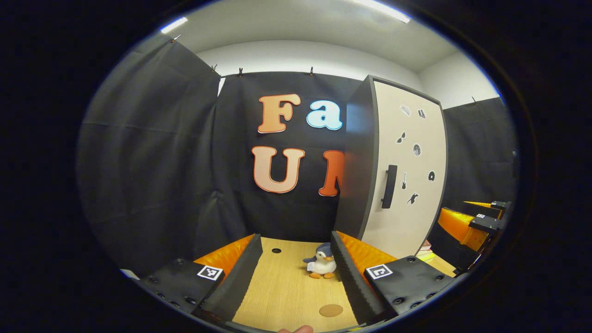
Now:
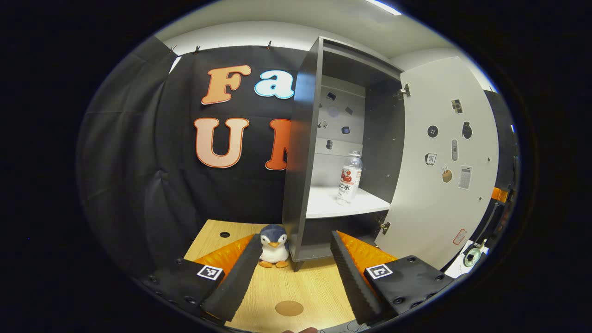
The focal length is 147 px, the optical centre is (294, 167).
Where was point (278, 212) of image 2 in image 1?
[329, 232]
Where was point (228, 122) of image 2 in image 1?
[285, 152]
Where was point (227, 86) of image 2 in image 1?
[281, 115]
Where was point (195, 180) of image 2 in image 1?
[250, 201]
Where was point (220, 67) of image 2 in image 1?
[270, 94]
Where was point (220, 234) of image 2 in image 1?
[272, 250]
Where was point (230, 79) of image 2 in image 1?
[282, 108]
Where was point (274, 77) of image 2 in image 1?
[323, 107]
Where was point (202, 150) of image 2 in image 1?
[260, 176]
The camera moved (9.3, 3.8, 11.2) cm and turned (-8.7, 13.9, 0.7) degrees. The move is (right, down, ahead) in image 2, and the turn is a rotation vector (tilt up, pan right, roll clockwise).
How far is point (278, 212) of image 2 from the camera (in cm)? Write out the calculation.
Same point in image 1: (329, 232)
Lens distortion: too large to triangulate
Estimated depth ≈ 85.7 cm
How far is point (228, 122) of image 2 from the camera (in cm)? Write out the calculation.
Same point in image 1: (285, 152)
Lens distortion: too large to triangulate
Estimated depth ≈ 70.5 cm
